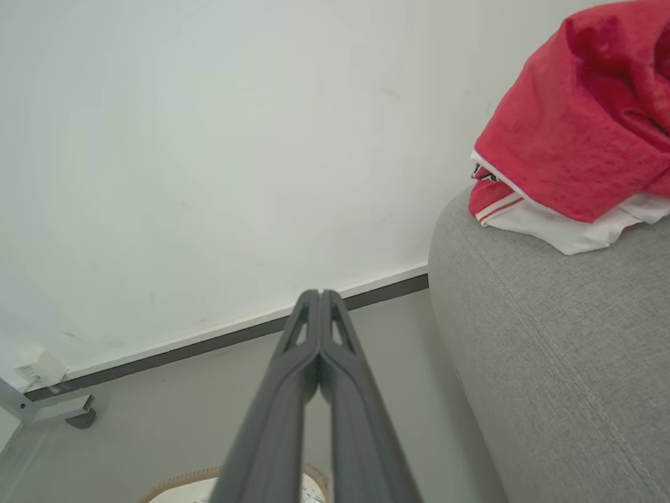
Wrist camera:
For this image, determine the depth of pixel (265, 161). About 63.5 cm
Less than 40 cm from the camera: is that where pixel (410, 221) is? No
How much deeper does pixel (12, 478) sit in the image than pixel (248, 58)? About 13.3 cm
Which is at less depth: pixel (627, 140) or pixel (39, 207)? Pixel (627, 140)
